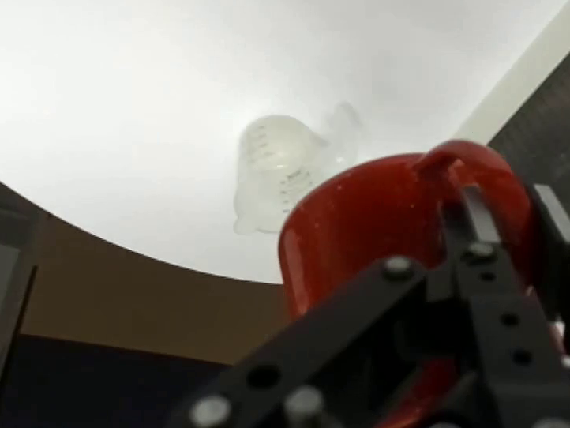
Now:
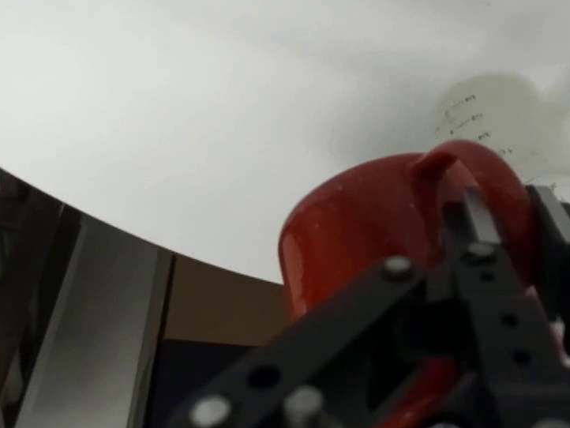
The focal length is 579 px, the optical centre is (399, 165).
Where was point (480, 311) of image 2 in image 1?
on the gripper
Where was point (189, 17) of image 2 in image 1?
[97, 67]
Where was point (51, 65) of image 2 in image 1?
[6, 85]
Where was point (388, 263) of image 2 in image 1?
on the gripper
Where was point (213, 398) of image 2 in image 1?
on the gripper
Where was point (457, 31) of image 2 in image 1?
[255, 91]
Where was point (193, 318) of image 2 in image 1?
[46, 320]
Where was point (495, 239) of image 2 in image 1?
on the gripper
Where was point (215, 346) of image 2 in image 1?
[65, 345]
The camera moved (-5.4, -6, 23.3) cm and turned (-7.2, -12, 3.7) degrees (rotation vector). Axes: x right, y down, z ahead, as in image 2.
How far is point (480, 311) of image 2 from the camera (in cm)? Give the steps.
Same point in image 1: it moves with the camera, so can't triangulate
Depth by eye ≈ 10.1 cm
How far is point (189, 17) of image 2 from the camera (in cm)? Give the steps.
Same point in image 1: (97, 67)
Lens distortion: small
Without the rotation = (97, 67) rotated by (7.2, 12, -3.7) degrees = (225, 16)
Disparity in x = 225 − 189 = 36 px
Pixels from centre = 225 − 399 = -174 px
Depth = (focal length × move right − pixels from centre × move ahead) ÷ disparity = (579 × (-5.4) − (-174) × 23.3) ÷ 36 = (-3126.6 − (-4054.2)) ÷ 36 = 927.6 ÷ 36 = 25.8 cm
